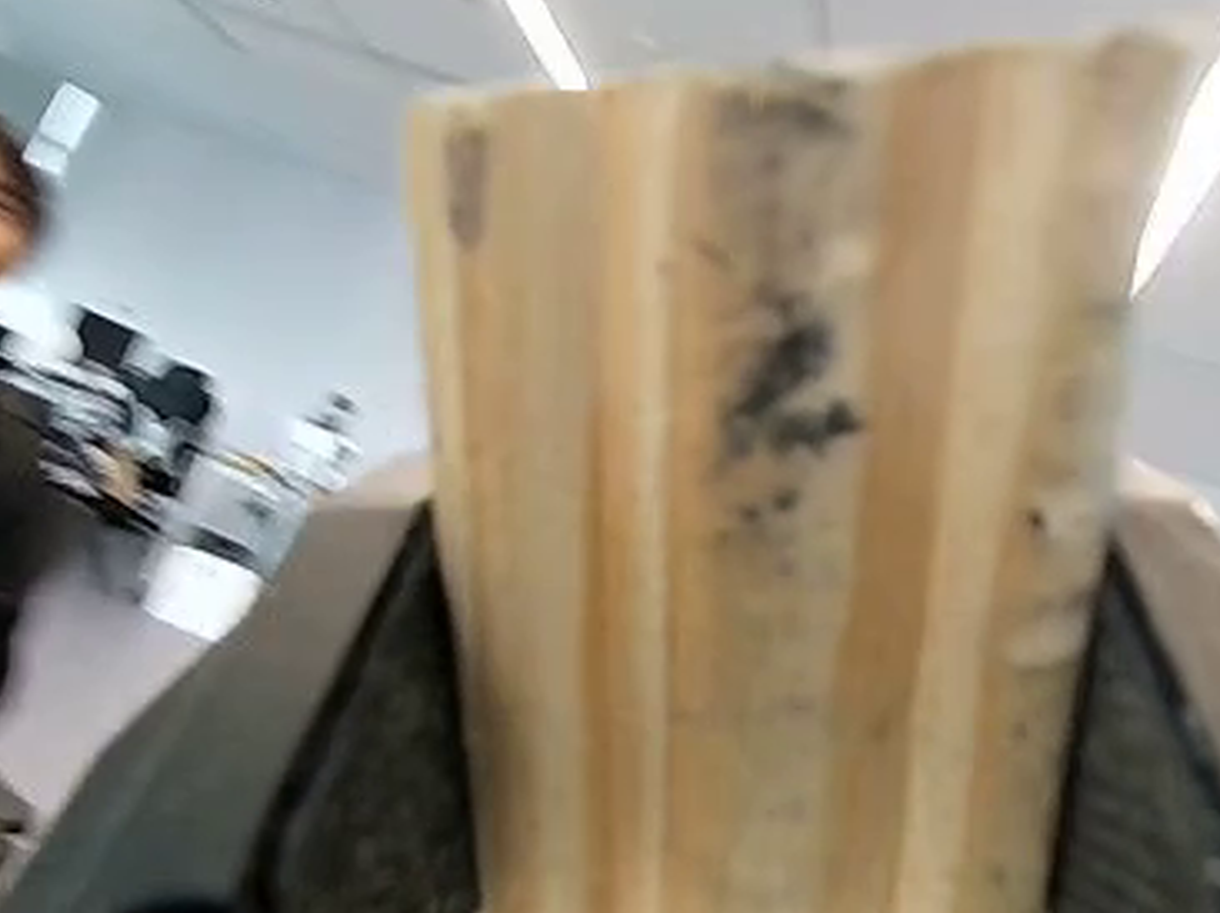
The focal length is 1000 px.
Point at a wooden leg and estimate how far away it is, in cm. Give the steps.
Position in the image: (778, 334)
Edge pixels: (454, 603), (1099, 553)
Span in pixels = sqrt((1099 - 454)^2 + (603 - 553)^2) = 647 px
Actual span ≈ 4.4 cm
Distance = focal length * actual span / span in pixels = 1000 * 4.4 / 647 = 6.8 cm
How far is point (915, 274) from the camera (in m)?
0.062
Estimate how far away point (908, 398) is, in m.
0.064
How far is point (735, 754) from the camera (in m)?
0.071
